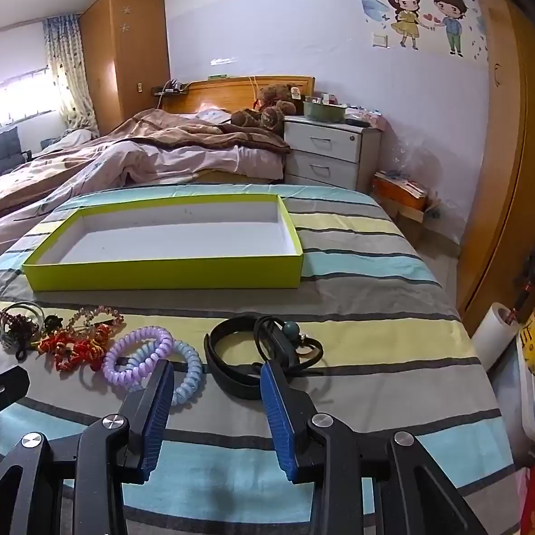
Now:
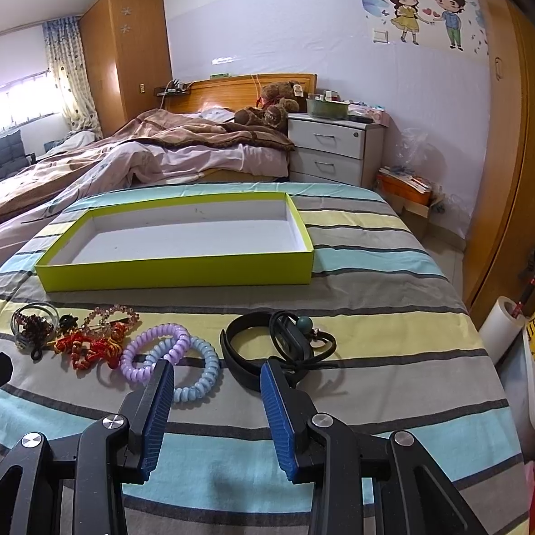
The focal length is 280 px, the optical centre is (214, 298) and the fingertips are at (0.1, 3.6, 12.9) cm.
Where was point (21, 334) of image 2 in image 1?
[7, 334]
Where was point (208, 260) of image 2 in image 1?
[196, 262]
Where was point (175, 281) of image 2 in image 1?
[161, 283]
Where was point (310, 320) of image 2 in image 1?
[297, 325]
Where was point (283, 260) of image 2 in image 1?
[272, 263]
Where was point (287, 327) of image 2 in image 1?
[273, 333]
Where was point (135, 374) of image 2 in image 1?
[116, 377]
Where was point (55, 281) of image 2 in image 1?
[42, 281]
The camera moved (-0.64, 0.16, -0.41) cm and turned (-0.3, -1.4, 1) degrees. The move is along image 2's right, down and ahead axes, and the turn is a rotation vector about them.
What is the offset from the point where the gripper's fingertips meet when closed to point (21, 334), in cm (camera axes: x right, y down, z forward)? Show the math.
In image 1: (7, 334)
Lens distortion: too large to triangulate
Estimated depth ≈ 20.8 cm
Right of the camera ≈ -17.5 cm
Down from the camera ≈ 3.3 cm
From the fingertips = (right, down, depth) - fingertips = (-17.5, 3.3, 20.8) - (0.1, 3.6, 12.9) = (-17.6, -0.3, 7.9) cm
Between the fingers? no
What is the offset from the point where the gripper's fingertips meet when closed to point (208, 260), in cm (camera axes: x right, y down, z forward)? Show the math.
In image 1: (196, 262)
Lens distortion: small
With the camera's turn undone = (196, 262) rotated by (0.3, 1.4, -1) degrees = (202, 261)
Parallax in x = 202 - 208 = -6 px, too small to triangulate
Estimated depth ≈ 23.1 cm
Right of the camera = (x - centre x) × depth / focal length = (208 - 214) × 23.1 / 280 = -0.5 cm
Down from the camera = (y - centre y) × depth / focal length = (260 - 298) × 23.1 / 280 = -3.1 cm
From the fingertips = (right, down, depth) - fingertips = (-0.5, -3.1, 23.1) - (0.1, 3.6, 12.9) = (-0.6, -6.7, 10.2) cm
Between the fingers? no
